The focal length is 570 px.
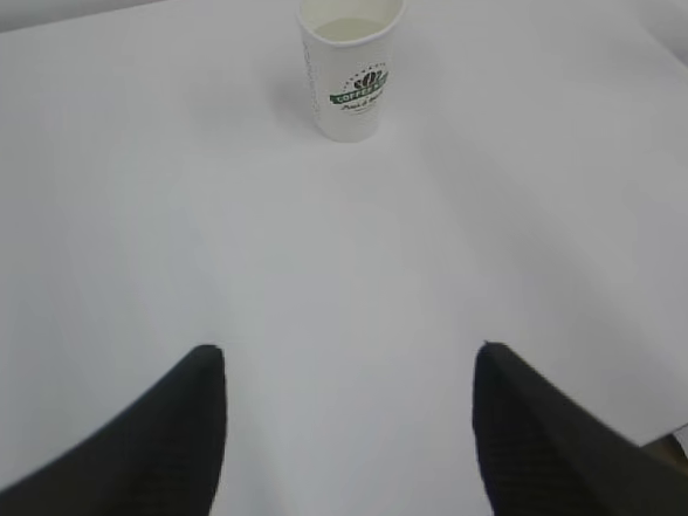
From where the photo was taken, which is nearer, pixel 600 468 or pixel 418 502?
pixel 600 468

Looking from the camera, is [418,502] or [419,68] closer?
[418,502]

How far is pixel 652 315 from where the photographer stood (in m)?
0.389

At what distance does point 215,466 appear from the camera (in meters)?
0.113

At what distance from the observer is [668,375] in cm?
37.0

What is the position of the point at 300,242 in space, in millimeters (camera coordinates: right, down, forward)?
(-32, -11, 423)

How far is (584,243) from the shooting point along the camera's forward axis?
417 mm

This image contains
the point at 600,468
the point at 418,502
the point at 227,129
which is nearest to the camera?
the point at 600,468

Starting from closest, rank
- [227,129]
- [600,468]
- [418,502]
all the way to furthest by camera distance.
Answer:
[600,468] → [418,502] → [227,129]

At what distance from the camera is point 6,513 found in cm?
6.5

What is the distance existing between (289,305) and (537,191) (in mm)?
208

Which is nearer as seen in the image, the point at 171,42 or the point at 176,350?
the point at 176,350

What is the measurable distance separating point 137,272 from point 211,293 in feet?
0.190

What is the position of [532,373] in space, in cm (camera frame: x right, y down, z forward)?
(3.4, 2.1, 10.5)

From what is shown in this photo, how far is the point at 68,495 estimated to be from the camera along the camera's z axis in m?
0.069

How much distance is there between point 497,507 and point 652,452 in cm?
29.6

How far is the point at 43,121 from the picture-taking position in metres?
0.489

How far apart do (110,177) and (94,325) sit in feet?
0.420

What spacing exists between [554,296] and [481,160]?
124 mm

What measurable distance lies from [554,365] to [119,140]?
0.375 m

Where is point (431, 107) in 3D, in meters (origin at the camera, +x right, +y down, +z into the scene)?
(0.074, -0.129, 0.488)

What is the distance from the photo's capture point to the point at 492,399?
0.109m

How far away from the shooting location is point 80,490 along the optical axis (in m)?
0.070
